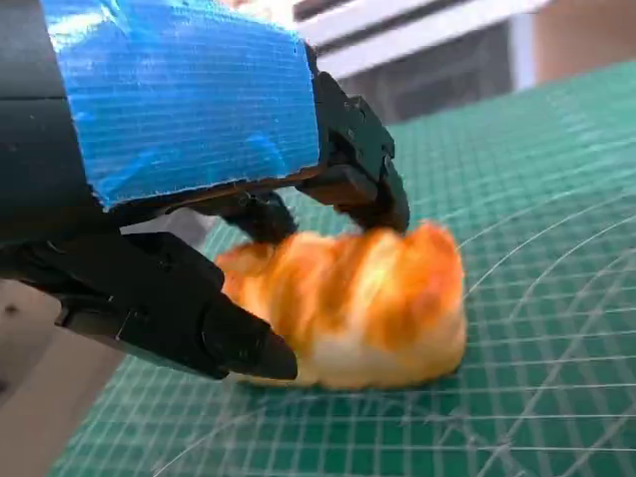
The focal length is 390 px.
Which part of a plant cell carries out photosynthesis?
The chloroplast
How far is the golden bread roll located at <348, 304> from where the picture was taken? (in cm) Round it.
Approx. 13 cm
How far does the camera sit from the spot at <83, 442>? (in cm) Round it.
Approx. 18 cm
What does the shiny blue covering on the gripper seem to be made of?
It seems to be plastic adhesive tape.
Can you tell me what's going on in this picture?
A black gripper with blue tape on it is closing around a golden-brown, bread-like item on a green gridded mat.
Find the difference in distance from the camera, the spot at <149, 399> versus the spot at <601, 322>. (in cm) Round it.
Approx. 5 cm
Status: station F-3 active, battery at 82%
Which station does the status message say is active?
Station F-3
